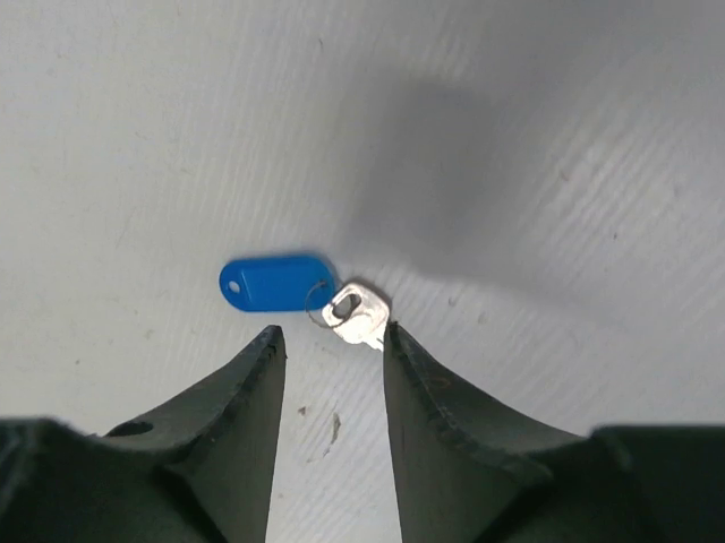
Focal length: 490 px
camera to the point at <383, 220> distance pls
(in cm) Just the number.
16.3
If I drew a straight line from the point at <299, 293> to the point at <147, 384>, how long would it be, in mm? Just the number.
103
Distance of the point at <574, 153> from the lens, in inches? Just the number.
5.4
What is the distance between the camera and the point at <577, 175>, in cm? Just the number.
13.9
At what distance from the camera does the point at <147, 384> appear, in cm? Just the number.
23.0
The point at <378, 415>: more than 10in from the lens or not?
no
